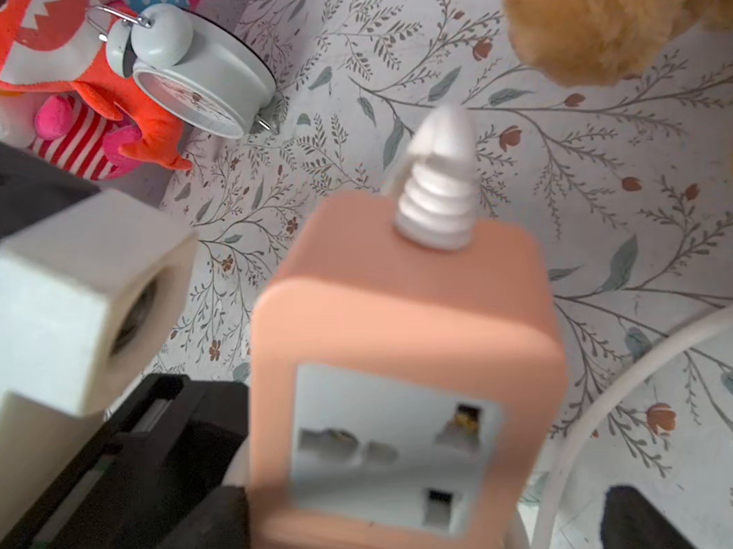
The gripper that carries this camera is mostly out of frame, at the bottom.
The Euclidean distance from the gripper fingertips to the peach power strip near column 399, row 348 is 0.046m.
